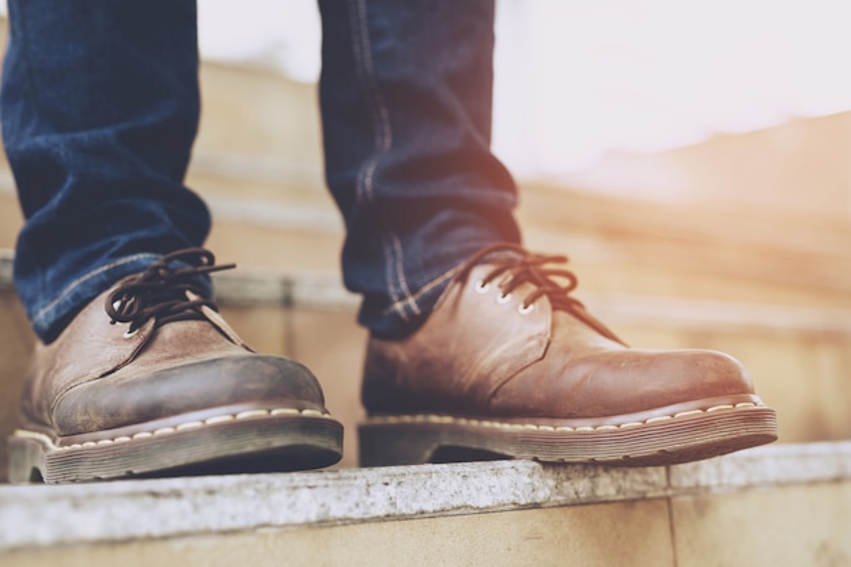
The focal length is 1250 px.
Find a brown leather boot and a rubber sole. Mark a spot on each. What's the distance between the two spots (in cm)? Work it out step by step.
Brown leather boot: pixel (544, 380), depth ≈ 83.2 cm
Rubber sole: pixel (571, 438), depth ≈ 80.6 cm
Difference across the image ≈ 3.9 cm
Depth difference = 83.2 - 80.6 = 2.6 cm
Straight-line distance = √(difference across the image² + depth difference²) = √(3.9² + 2.6²) = 4.7 cm
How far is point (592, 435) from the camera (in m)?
0.796
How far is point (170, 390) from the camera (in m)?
0.736
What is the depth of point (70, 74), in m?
0.850
